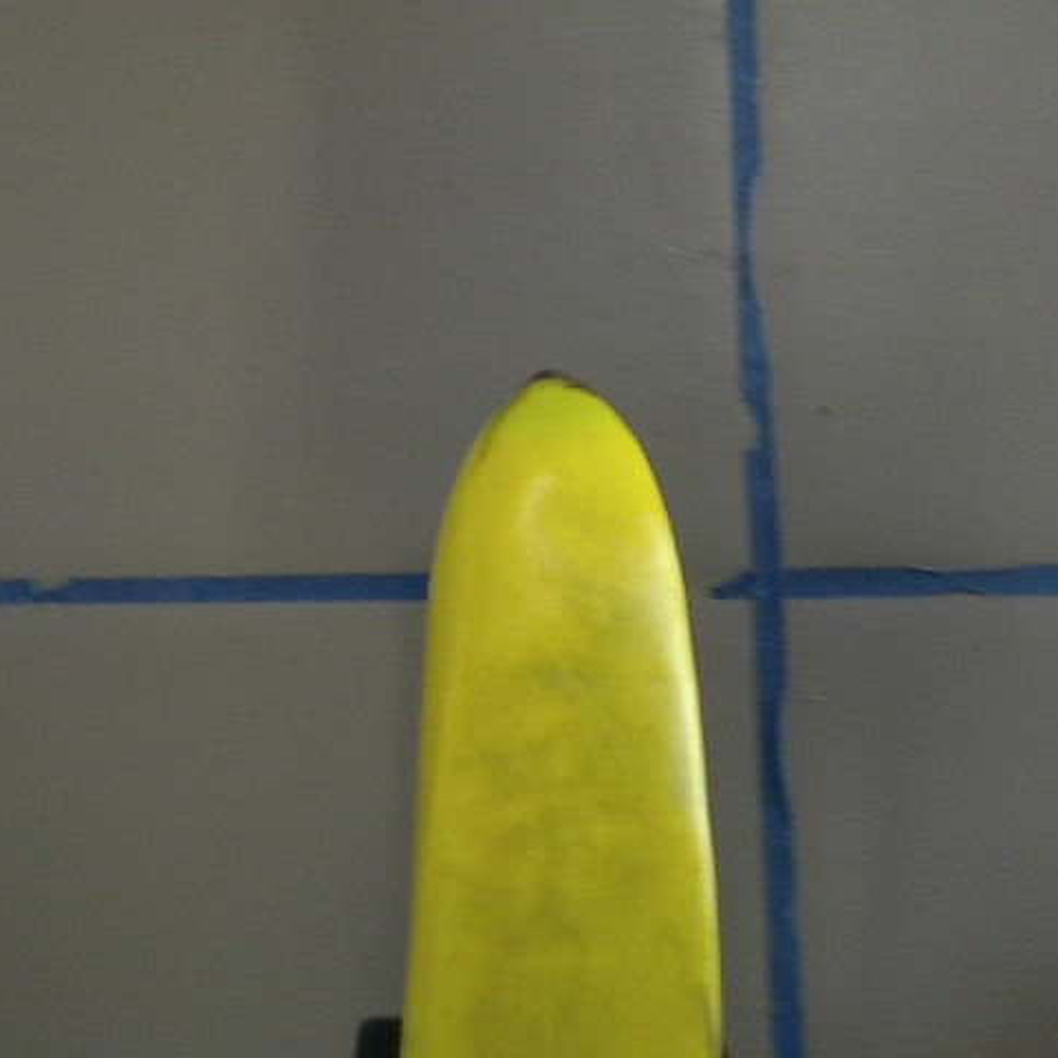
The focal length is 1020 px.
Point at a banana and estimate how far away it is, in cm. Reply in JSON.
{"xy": [563, 920], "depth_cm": 13.9}
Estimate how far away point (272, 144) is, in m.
0.402
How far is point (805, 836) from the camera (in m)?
0.325
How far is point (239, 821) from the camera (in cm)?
36.6
